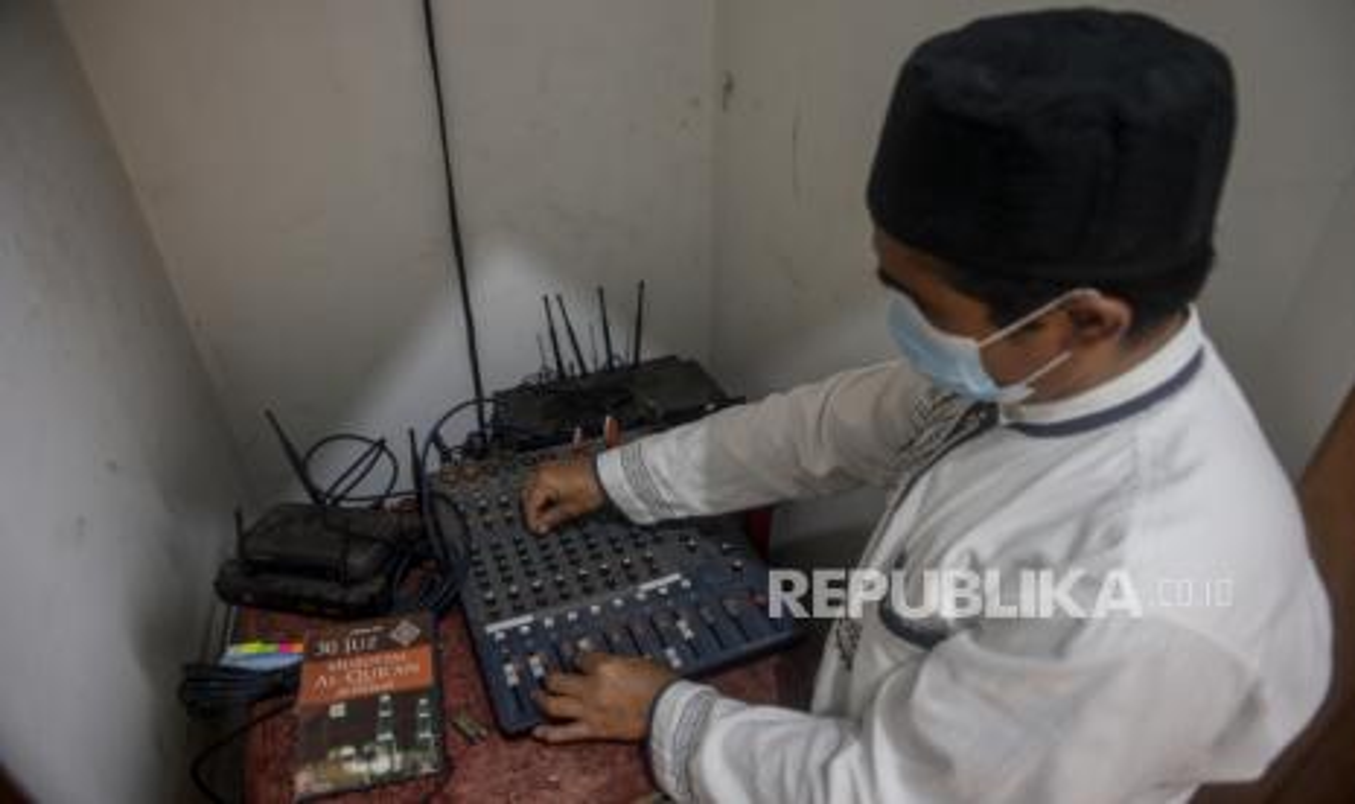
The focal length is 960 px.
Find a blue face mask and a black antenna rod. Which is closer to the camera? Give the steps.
Blue face mask: at (963, 351), depth ≈ 76.0 cm
Black antenna rod: at (295, 458), depth ≈ 124.5 cm
Depths: 76.0 < 124.5
Answer: blue face mask
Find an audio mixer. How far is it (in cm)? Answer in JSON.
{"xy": [598, 589], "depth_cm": 106.9}
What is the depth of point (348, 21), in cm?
119.6
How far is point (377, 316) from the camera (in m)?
1.427
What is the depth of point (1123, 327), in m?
0.699
